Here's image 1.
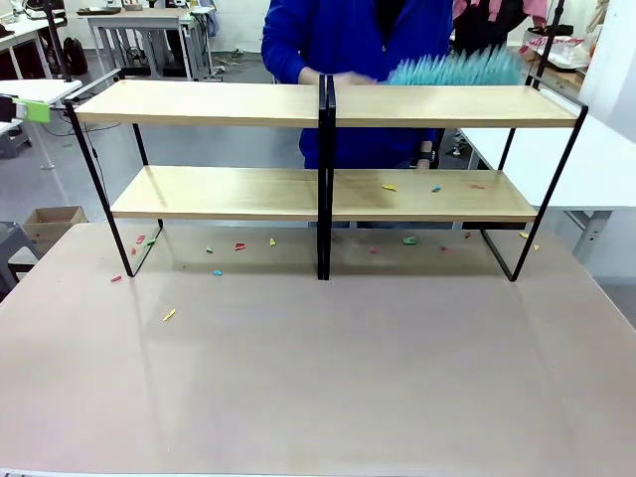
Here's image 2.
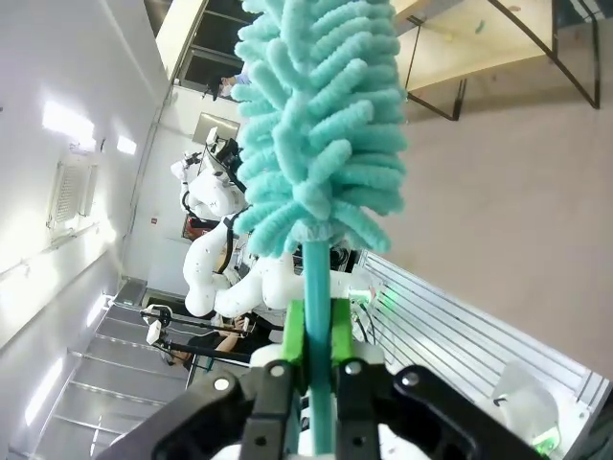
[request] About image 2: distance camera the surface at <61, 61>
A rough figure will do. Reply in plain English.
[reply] The surface at <61, 61> sits about 6 ft away.
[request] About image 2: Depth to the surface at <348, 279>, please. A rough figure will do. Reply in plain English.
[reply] Approximately 4 ft.
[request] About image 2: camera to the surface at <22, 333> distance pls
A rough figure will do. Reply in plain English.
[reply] Roughly 7 ft.
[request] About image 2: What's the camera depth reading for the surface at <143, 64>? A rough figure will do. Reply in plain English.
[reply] Somewhere near 13 ft.
